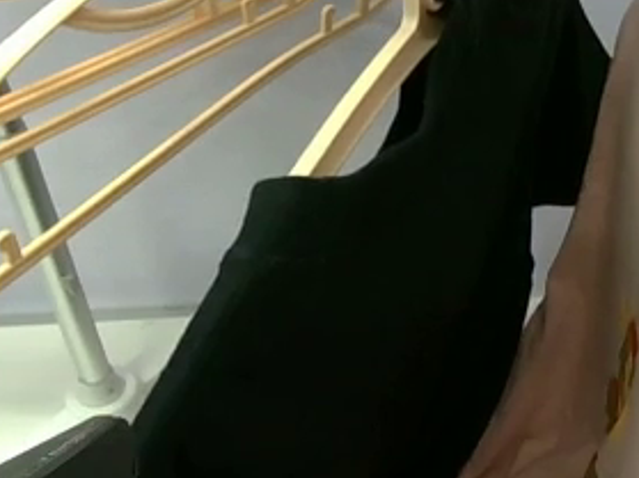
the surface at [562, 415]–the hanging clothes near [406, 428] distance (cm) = 19.9
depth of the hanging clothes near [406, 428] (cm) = 40.4
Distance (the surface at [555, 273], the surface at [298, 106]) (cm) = 26.2
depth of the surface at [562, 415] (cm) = 56.3
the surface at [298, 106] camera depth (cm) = 71.3
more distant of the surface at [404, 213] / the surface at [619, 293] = surface at [619, 293]
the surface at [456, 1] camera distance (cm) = 35.1
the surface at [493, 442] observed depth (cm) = 57.6
